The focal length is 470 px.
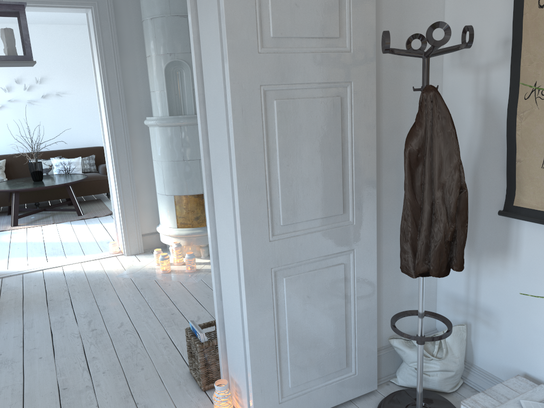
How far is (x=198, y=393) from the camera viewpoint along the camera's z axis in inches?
94.6

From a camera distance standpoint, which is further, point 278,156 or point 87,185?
point 87,185

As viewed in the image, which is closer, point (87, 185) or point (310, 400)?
point (310, 400)

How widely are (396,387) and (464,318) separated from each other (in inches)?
19.2

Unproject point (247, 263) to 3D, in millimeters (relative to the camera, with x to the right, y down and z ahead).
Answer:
(-97, 199, 1853)

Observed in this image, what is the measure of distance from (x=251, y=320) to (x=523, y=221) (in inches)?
48.1

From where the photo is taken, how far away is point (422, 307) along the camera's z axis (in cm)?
199

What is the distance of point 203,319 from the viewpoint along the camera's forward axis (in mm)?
3223

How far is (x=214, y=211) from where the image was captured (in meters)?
2.14

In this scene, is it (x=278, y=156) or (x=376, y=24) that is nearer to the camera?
(x=278, y=156)

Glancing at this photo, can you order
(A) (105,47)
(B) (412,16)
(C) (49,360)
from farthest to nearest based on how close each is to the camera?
(A) (105,47) > (C) (49,360) > (B) (412,16)

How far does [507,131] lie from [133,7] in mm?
3659

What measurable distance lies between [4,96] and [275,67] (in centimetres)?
718

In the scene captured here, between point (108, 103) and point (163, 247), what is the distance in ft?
4.98

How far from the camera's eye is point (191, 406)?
7.55ft

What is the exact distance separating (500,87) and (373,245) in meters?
0.86

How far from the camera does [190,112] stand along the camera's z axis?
4.29 meters

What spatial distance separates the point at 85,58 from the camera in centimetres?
785

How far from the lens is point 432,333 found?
8.31 ft

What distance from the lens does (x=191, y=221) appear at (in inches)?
172

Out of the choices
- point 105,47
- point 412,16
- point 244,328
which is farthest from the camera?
point 105,47

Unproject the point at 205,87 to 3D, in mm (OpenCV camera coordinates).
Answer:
(-272, -513, 1936)

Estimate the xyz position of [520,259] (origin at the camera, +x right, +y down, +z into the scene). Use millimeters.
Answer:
(1077, 203, 2038)
